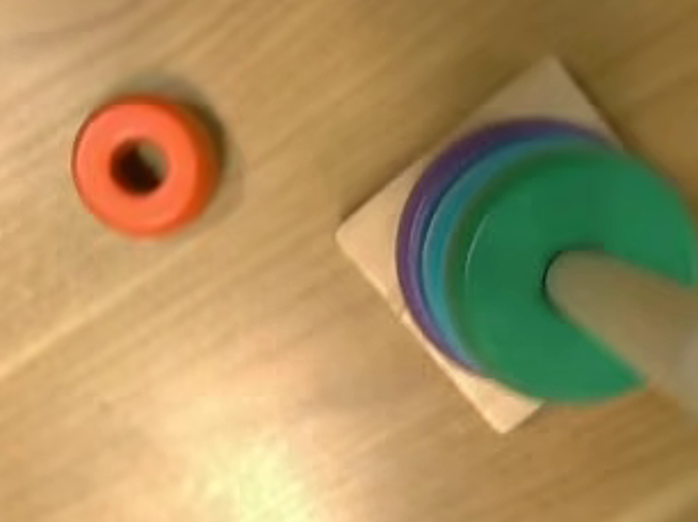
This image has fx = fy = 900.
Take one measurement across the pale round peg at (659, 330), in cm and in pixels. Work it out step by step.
Physical size ≈ 1.4 cm
Opposite edges: (639, 371), (681, 286)
Size in pixels = √((681 − 639)² + (371 − 286)²) = 95 px
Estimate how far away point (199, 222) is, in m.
0.290
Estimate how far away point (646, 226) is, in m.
0.194
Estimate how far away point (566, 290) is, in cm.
17.4
